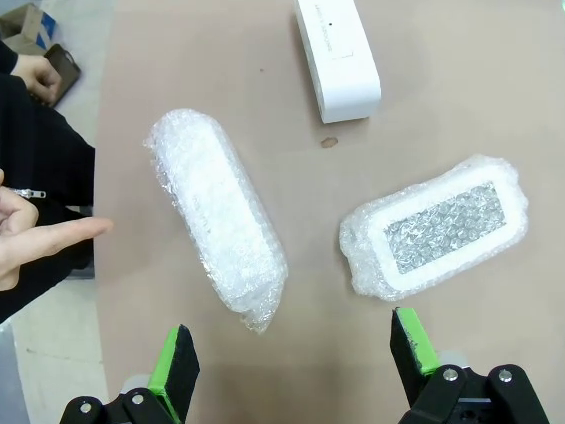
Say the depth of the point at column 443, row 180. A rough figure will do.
About 28 cm

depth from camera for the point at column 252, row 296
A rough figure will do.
About 25 cm

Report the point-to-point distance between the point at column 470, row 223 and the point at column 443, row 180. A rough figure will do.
About 4 cm

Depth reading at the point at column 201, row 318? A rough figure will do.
About 33 cm

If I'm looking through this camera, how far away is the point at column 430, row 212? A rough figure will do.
About 28 cm

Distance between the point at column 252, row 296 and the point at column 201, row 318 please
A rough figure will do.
About 10 cm

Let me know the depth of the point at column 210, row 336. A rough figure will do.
About 33 cm

